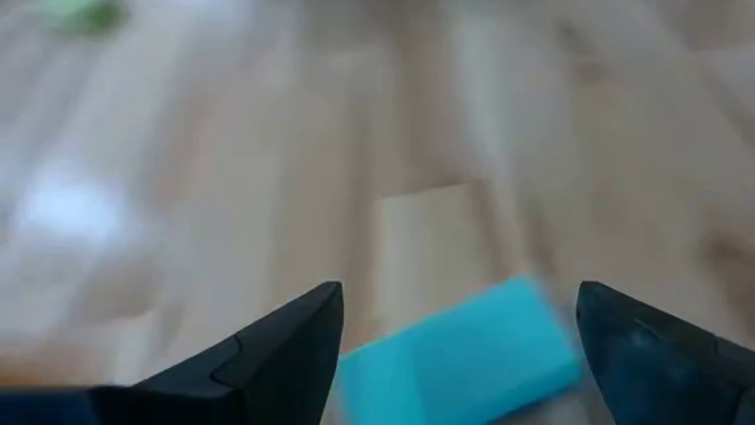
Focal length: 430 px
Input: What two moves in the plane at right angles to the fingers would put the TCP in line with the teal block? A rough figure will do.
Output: Left by 2 mm and down by 17 mm
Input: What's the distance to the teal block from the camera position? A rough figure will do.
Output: 111 mm
